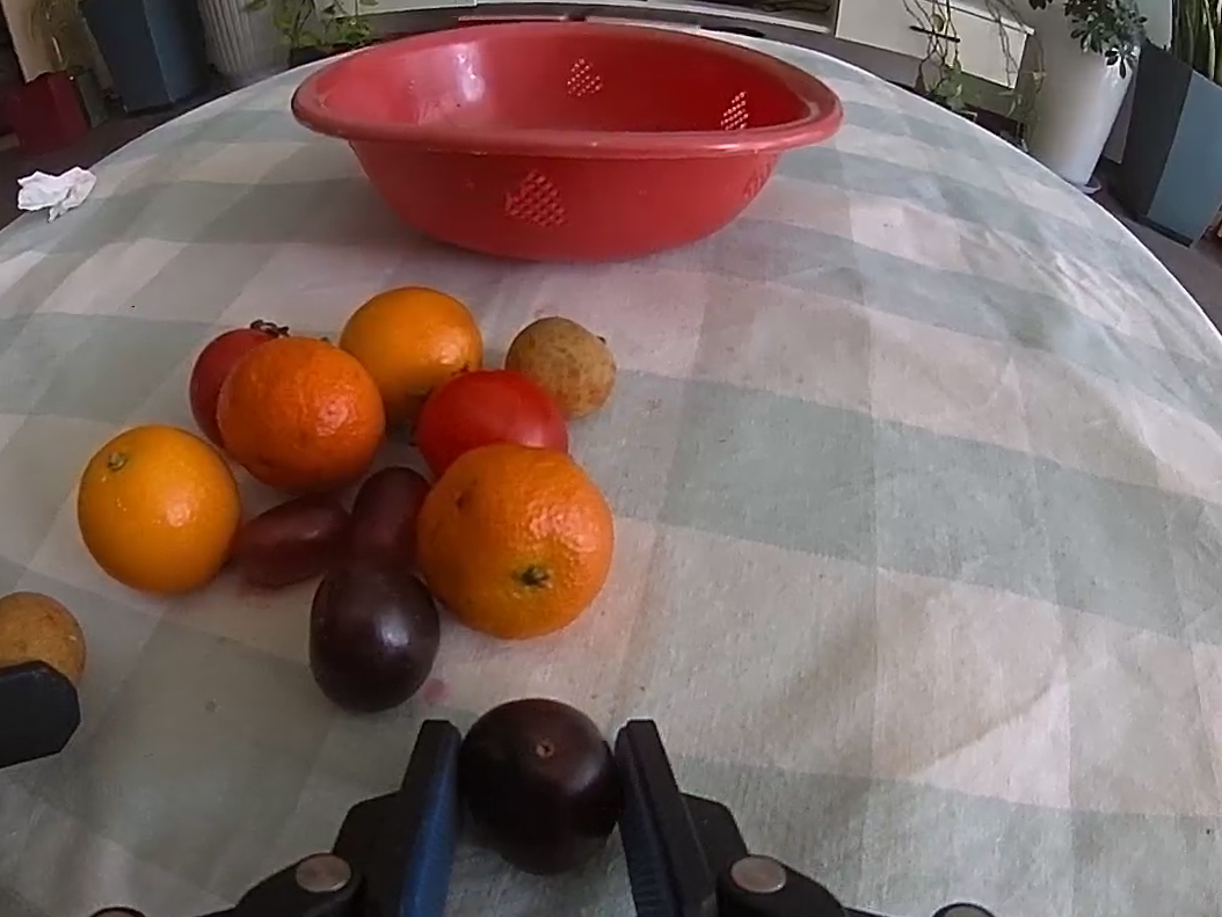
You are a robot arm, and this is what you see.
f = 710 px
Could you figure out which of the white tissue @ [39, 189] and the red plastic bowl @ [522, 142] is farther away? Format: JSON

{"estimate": "white tissue"}

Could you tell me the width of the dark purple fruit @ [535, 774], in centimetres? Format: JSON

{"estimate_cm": 2.5}

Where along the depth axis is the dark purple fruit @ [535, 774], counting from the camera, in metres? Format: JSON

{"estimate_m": 0.106}

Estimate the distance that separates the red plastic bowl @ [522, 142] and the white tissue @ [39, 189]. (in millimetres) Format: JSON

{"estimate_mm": 325}

